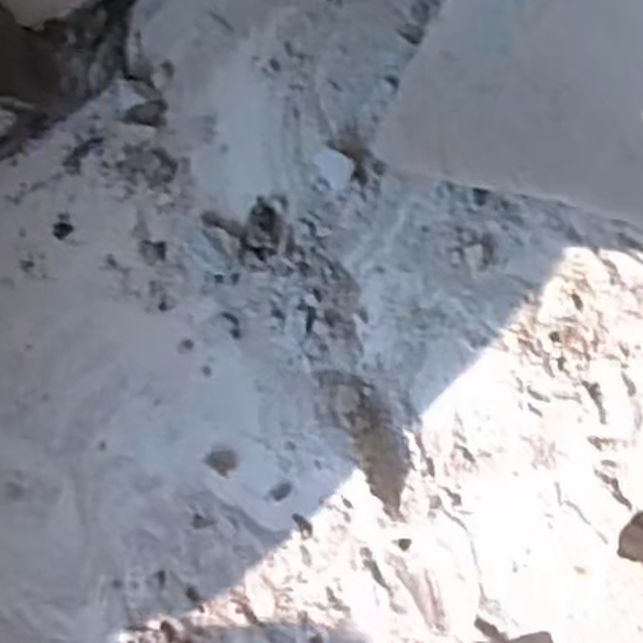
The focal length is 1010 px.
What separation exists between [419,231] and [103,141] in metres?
0.18

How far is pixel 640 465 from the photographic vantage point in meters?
0.50

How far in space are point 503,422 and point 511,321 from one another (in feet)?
0.17

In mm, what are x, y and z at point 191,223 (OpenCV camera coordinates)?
(-69, -53, 554)

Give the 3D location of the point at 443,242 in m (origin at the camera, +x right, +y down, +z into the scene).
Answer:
(0.064, -0.041, 0.523)

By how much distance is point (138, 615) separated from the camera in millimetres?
571

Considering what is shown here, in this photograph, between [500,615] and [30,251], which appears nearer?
[500,615]

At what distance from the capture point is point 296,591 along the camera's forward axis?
54.5 centimetres

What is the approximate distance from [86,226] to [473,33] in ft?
0.82

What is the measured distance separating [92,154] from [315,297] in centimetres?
14.9

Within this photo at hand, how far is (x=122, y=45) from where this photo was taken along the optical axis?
1.832 feet

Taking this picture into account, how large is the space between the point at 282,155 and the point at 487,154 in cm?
13.9

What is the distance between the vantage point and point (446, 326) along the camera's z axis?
0.52 m

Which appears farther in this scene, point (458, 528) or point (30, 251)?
point (30, 251)

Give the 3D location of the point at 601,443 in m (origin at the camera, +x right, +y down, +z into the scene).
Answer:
(0.141, 0.061, 0.501)

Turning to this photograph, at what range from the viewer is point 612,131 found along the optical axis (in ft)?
1.40

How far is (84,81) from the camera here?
0.56 meters

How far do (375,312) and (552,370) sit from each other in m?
0.10

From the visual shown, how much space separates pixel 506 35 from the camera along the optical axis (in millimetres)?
433

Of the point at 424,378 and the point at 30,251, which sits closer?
the point at 424,378

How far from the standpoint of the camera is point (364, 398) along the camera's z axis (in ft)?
1.74
